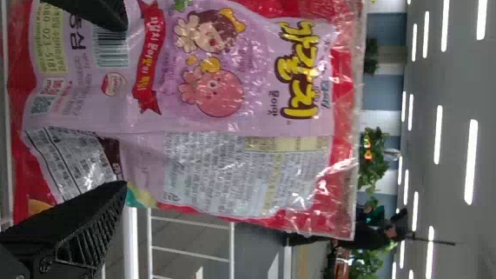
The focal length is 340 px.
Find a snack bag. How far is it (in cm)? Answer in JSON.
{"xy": [219, 106], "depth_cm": 18.5}
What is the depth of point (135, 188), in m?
0.21
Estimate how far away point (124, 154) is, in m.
0.20
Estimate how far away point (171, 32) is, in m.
0.19
